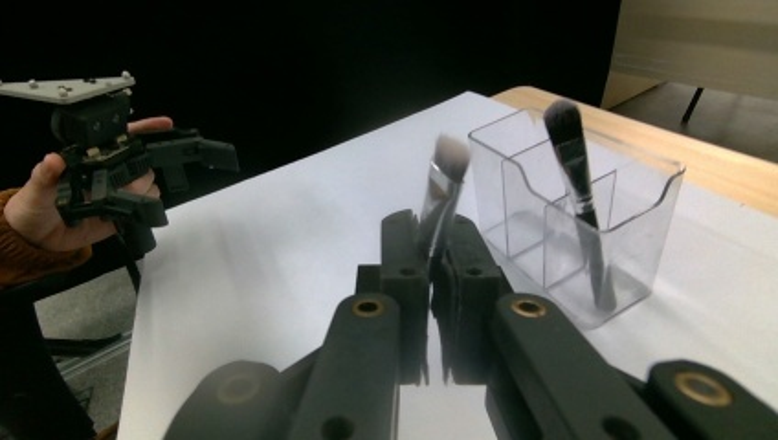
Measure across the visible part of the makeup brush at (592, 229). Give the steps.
Real span ≈ 13.3 cm
Opposite edges: (557, 102), (614, 305)
Span in pixels = √((614 − 557)² + (305 − 102)²) = 211 px
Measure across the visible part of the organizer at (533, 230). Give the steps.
Real span ≈ 13.0 cm
Opposite edges: (475, 189), (658, 254)
Span in pixels = √((658 − 475)² + (254 − 189)²) = 194 px
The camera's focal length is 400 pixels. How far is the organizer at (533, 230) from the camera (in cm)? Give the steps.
Depth = focal length × real span ÷ span in pixels = 400 × 13.0 ÷ 194 = 26.8 cm
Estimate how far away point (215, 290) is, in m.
0.380
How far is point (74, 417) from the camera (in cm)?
45.8
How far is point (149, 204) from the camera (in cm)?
27.8
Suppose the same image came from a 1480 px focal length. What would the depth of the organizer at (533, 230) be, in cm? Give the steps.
Depth = focal length × real span ÷ span in pixels = 1480 × 13.0 ÷ 194 = 99.2 cm
